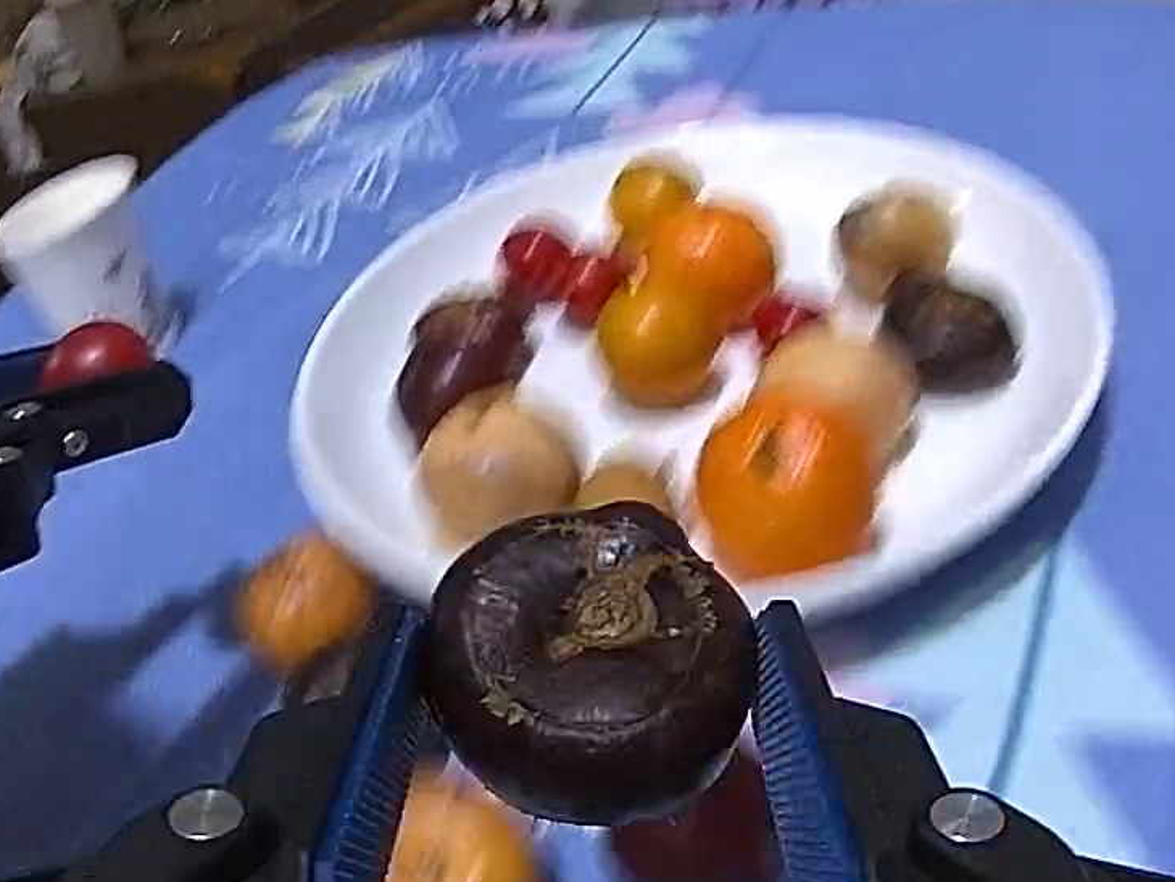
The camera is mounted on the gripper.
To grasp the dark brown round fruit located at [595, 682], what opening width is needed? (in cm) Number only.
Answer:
3.9
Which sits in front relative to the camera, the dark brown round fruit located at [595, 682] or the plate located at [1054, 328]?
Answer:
dark brown round fruit
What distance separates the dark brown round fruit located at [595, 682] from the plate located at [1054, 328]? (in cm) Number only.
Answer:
22.2
